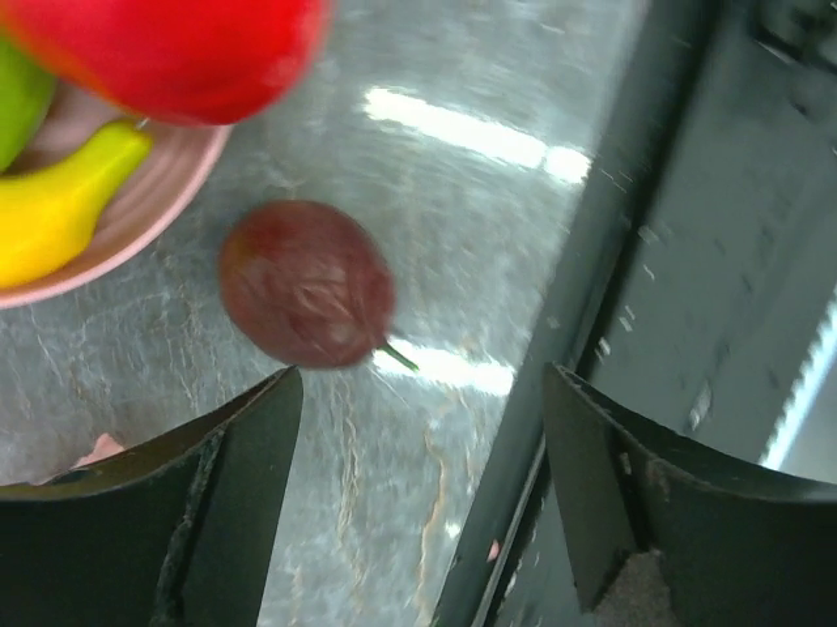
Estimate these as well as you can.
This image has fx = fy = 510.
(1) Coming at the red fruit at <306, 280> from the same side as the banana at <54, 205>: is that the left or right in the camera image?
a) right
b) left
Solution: b
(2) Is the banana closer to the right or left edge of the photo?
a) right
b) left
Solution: b
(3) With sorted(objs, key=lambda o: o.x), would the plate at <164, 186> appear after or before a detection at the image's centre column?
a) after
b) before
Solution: b
